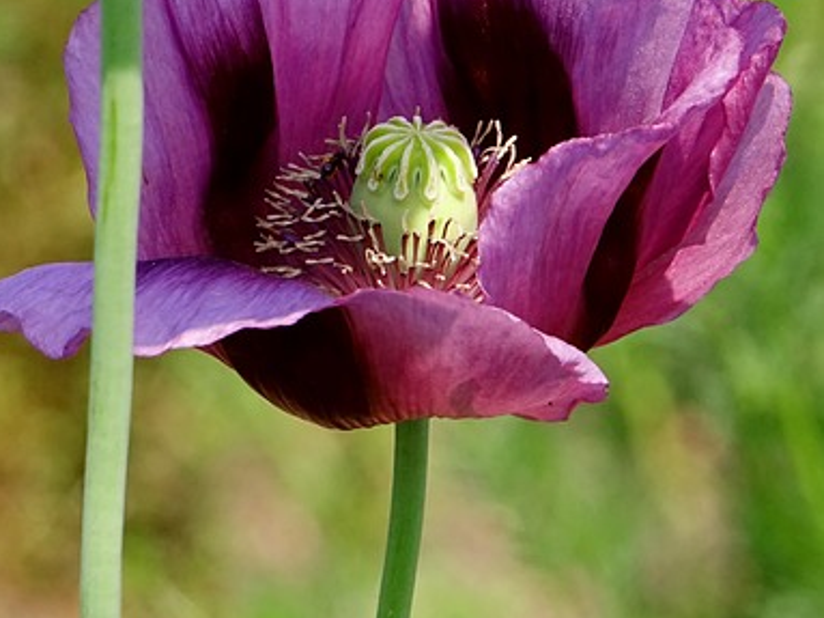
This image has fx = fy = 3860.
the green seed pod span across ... 1.4 centimetres
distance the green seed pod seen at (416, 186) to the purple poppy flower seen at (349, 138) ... 2.2 centimetres
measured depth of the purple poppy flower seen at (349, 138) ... 45.1 centimetres
